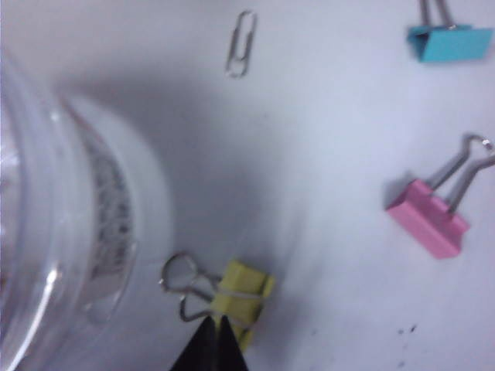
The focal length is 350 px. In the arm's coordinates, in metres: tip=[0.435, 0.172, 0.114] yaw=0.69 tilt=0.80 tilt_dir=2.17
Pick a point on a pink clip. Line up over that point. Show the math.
Pink clip: pixel (429, 221)
Where the gripper would land: (219, 311)
Error right in the image ~ 0.070 m
Error up in the image ~ 0.032 m
Image right, in the arm's axes = (cos(yaw), sin(yaw)) = (cos(0.69), sin(0.69)) = (0.771, 0.637)
Image up, in the arm's axes = (-sin(yaw), cos(yaw)) = (-0.637, 0.771)
Move = error right * image right + error up * image up = 0.070 * (0.771, 0.637) + 0.032 * (-0.637, 0.771) = (0.034, 0.069) m
New position = tip + move = (0.435, 0.172) + (0.034, 0.069) = (0.469, 0.241) m
Distance to move = sqrt(0.034**2 + 0.069**2) = 0.077 m
Lined up to begin with (within 0.02 m)? 0.077 >= 0.02, so no
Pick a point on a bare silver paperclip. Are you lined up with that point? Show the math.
Bare silver paperclip: pixel (240, 42)
Where the gripper would land: (219, 311)
Error right in the image ~ 0.003 m
Error up in the image ~ 0.101 m
Image right, in the arm's axes = (cos(yaw), sin(yaw)) = (cos(0.69), sin(0.69)) = (0.771, 0.637)
Image up, in the arm's axes = (-sin(yaw), cos(yaw)) = (-0.637, 0.771)
Move = error right * image right + error up * image up = 0.003 * (0.771, 0.637) + 0.101 * (-0.637, 0.771) = (-0.062, 0.080) m
New position = tip + move = (0.435, 0.172) + (-0.062, 0.080) = (0.373, 0.252) m
Distance to move = sqrt((-0.062)**2 + 0.080**2) = 0.101 m
Lined up (within 0.02 m)? 0.101 >= 0.02, so no
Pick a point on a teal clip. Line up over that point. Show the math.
Teal clip: pixel (451, 42)
Where the gripper would land: (219, 311)
Error right in the image ~ 0.081 m
Error up in the image ~ 0.099 m
Image right, in the arm's axes = (cos(yaw), sin(yaw)) = (cos(0.69), sin(0.69)) = (0.771, 0.637)
Image up, in the arm's axes = (-sin(yaw), cos(yaw)) = (-0.637, 0.771)
Move = error right * image right + error up * image up = 0.081 * (0.771, 0.637) + 0.099 * (-0.637, 0.771) = (-0.001, 0.128) m
New position = tip + move = (0.435, 0.172) + (-0.001, 0.128) = (0.434, 0.300) m
Distance to move = sqrt((-0.001)**2 + 0.128**2) = 0.128 m
Lined up to begin with (within 0.02 m)? 0.128 >= 0.02, so no
